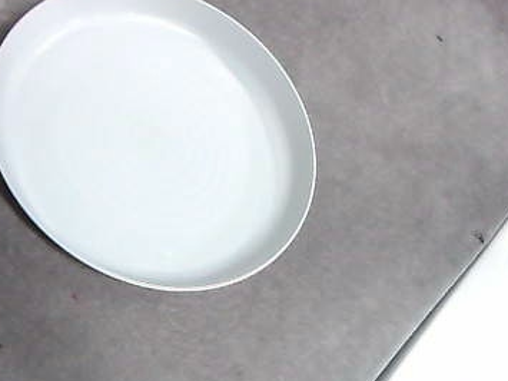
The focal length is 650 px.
[request] For a two-finger grasp, how wide is the plate located at (285, 156) in mm?
[reply] about 189 mm
[request] Camera distance of the plate located at (285, 156) in mm?
[reply] about 398 mm
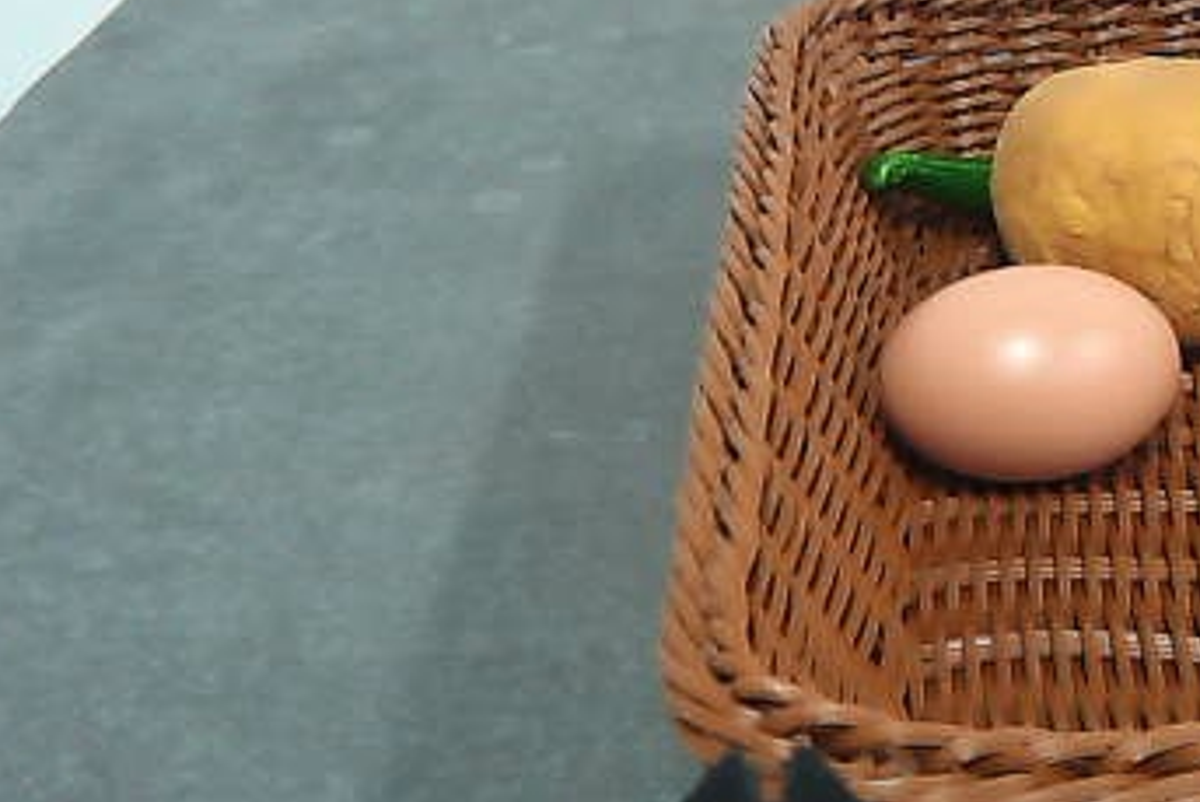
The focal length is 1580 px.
[request] For a two-finger grasp, how wide is the pale pink egg-shaped fruit located at (1033, 365) in mm?
[reply] about 42 mm
[request] Camera distance of the wicker basket located at (816, 628) in mm?
[reply] about 255 mm
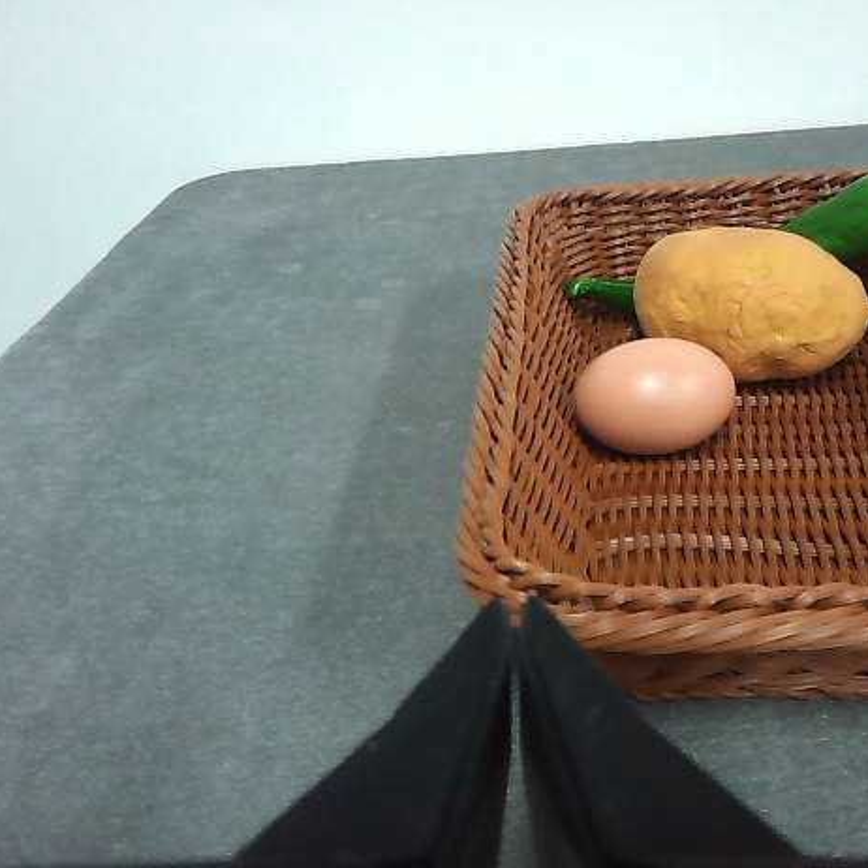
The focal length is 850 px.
[request] For a two-finger grasp, how wide is the pale pinkish fruit located at (652, 395) in mm?
[reply] about 43 mm
[request] Camera distance of the wicker basket located at (729, 626) in mm?
[reply] about 191 mm
